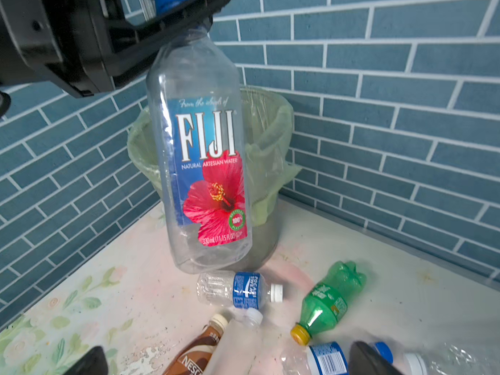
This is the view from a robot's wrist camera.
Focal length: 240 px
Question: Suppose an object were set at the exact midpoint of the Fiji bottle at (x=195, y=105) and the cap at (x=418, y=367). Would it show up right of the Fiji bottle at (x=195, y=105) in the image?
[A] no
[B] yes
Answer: [B] yes

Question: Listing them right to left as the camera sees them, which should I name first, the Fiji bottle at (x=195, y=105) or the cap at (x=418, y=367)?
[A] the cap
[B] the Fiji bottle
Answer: [A] the cap

